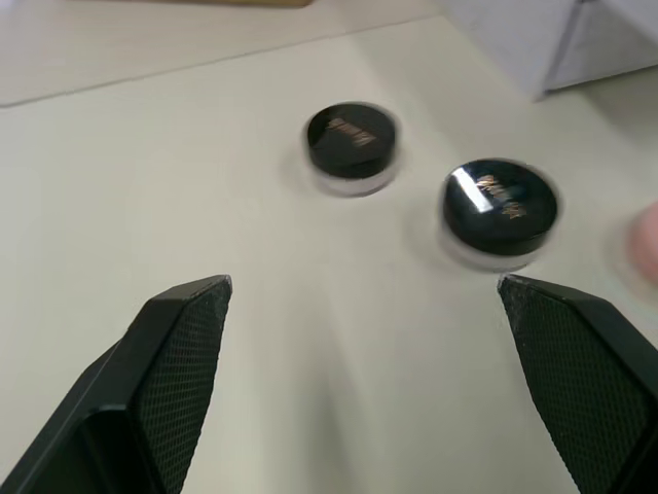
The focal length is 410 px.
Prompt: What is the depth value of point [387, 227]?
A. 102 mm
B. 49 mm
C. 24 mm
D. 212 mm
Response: D.

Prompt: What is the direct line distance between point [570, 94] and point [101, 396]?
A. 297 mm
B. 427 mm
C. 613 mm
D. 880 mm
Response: A.

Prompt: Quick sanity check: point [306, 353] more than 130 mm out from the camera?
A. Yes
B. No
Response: A.

